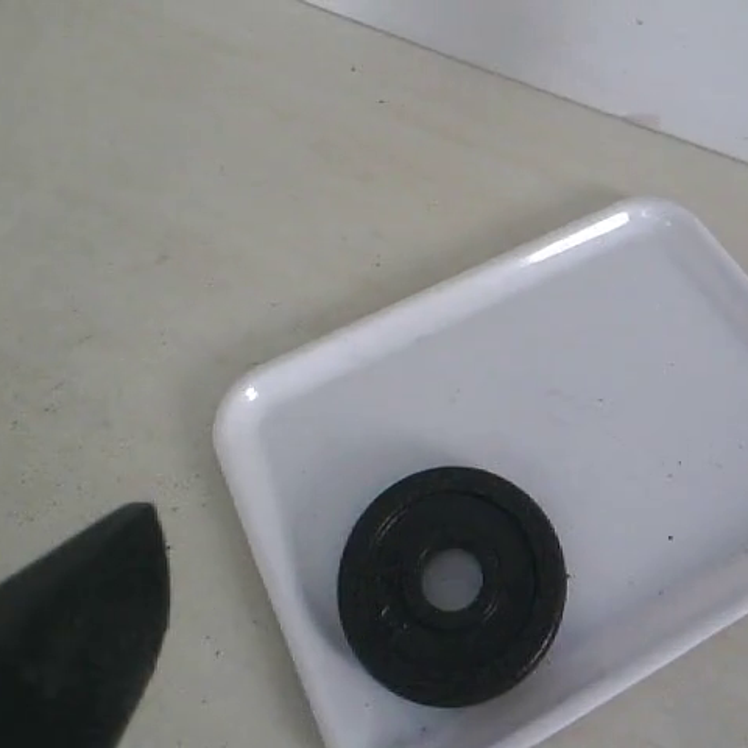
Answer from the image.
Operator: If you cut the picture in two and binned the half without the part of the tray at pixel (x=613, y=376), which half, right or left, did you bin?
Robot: left
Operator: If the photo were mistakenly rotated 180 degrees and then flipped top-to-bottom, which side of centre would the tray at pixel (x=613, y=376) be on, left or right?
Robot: left
